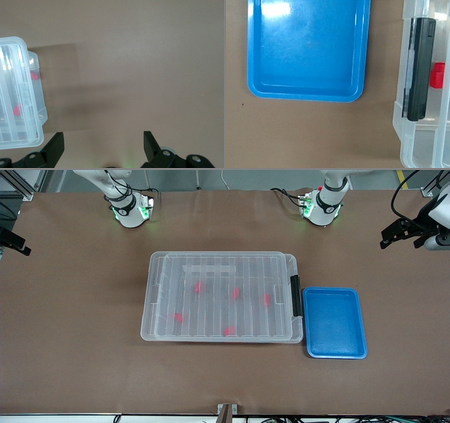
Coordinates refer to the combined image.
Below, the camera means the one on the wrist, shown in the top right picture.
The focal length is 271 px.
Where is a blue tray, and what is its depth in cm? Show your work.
Pixel: (254, 19)
Edge pixels: (247, 21), (368, 25)
Size in the image = sqrt((368 - 247)^2 + (25 - 21)^2) = 121 px
Real size ≈ 26.4 cm
Distance = focal length * real size / size in the image = 271 * 26.4 / 121 = 59.1 cm
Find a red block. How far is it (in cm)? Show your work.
Pixel: (438, 74)
Edge pixels: (435, 88), (438, 62)
Size in the image = sqrt((438 - 435)^2 + (88 - 62)^2) = 26 px
Real size ≈ 6.0 cm
Distance = focal length * real size / size in the image = 271 * 6.0 / 26 = 62.5 cm
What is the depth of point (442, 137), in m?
0.476
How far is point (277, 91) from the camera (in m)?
0.624
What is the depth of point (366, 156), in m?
0.674
